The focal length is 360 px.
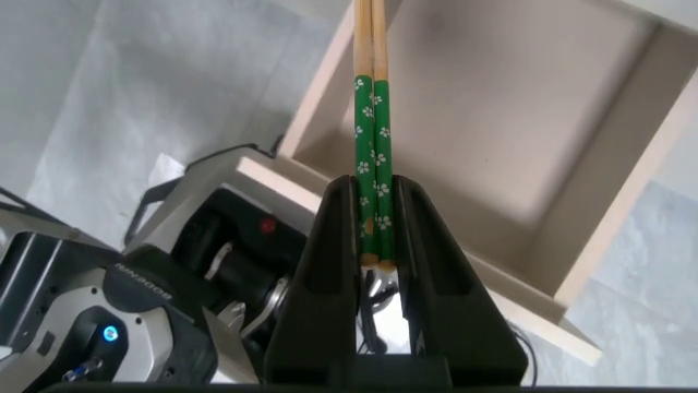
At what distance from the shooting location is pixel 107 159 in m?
1.08

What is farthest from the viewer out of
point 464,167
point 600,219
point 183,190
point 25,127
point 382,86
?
point 25,127

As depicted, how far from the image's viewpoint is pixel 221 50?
0.94 meters

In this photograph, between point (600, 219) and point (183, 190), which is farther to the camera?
point (183, 190)

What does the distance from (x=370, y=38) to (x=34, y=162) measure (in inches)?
52.56

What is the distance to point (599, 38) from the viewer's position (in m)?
0.45

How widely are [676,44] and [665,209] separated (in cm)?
56.2

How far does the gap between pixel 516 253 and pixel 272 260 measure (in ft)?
1.53

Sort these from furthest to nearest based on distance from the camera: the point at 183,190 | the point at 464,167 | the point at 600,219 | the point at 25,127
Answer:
the point at 25,127 > the point at 183,190 > the point at 464,167 > the point at 600,219

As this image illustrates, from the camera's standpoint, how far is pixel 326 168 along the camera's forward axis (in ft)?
1.71

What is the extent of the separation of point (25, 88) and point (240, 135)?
0.59m

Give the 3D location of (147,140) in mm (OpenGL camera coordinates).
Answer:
(-580, 158, -1031)

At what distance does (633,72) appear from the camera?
0.45 metres

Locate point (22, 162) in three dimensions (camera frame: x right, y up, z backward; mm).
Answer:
(-962, 97, -1048)

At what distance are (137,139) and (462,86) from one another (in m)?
0.94

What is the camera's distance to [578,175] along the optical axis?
1.510 feet

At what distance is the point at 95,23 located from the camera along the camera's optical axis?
3.325ft

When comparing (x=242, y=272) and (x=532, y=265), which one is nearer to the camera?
(x=532, y=265)

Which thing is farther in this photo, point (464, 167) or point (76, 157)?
point (76, 157)

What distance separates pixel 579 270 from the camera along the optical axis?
370mm

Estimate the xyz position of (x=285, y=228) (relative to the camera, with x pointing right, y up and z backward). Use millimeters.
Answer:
(-124, -66, -703)

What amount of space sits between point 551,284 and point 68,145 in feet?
4.37

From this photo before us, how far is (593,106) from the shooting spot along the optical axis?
47.0cm
